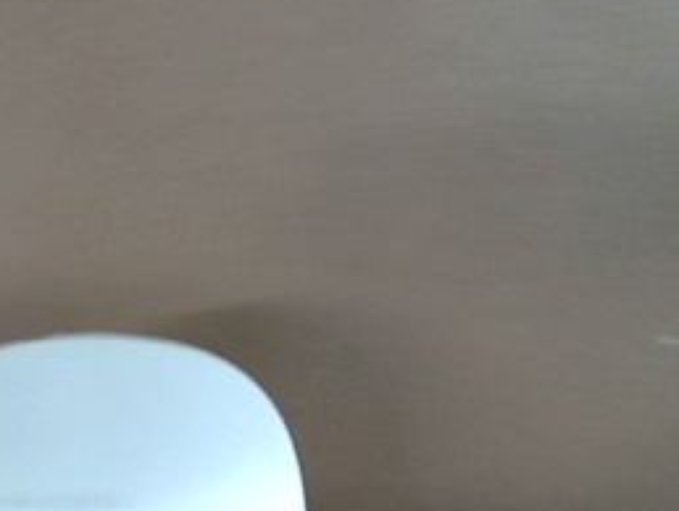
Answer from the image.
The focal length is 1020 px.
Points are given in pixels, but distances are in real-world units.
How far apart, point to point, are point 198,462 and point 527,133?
3.1 inches

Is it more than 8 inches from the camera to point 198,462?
No

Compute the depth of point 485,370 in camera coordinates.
7.0 inches

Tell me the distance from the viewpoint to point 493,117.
6.9 inches

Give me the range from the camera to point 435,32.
6.8 inches

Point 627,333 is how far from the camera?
7.1 inches

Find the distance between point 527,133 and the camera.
6.9 inches

